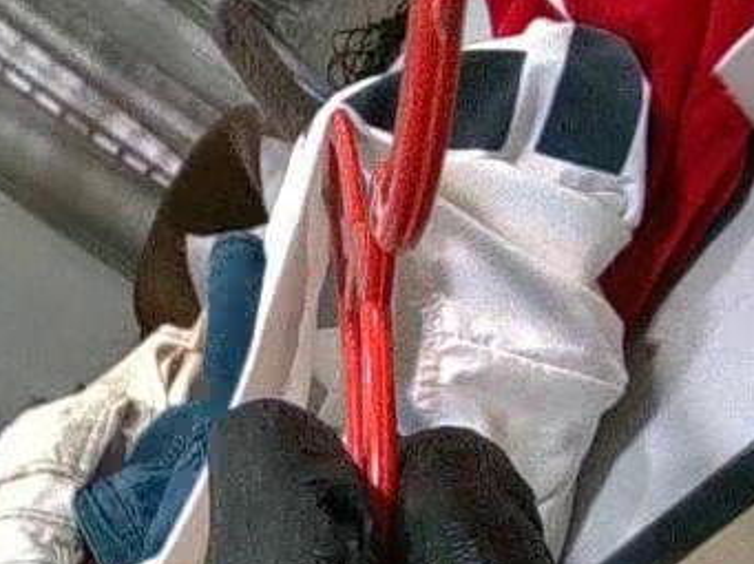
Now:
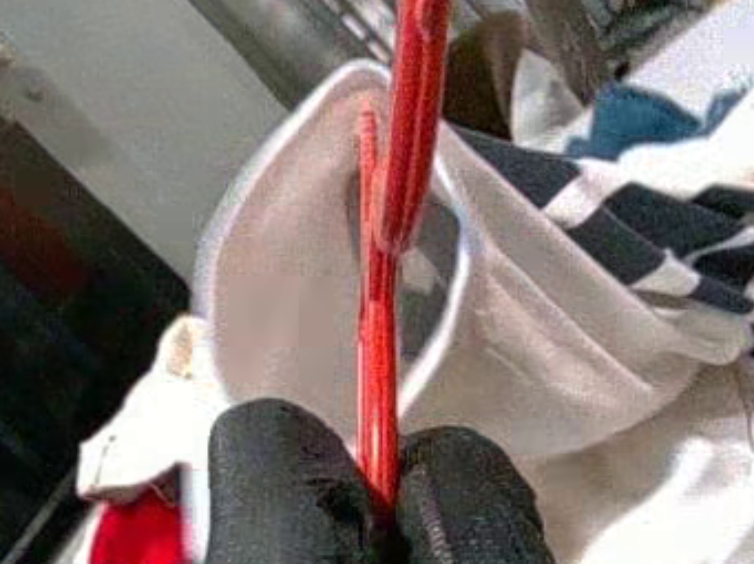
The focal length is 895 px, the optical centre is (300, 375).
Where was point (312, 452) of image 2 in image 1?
on the gripper
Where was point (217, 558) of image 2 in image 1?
on the gripper
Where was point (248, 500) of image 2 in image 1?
on the gripper
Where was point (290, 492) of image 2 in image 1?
on the gripper
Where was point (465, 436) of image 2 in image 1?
on the gripper
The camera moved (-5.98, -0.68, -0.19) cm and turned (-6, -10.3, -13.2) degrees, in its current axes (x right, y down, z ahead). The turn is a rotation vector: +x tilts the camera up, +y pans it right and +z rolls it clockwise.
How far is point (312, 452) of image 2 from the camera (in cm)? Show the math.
Same point in image 1: it moves with the camera, so can't triangulate
Estimated depth ≈ 7.8 cm
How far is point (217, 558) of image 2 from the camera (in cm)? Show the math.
Same point in image 1: it moves with the camera, so can't triangulate
Estimated depth ≈ 6.9 cm
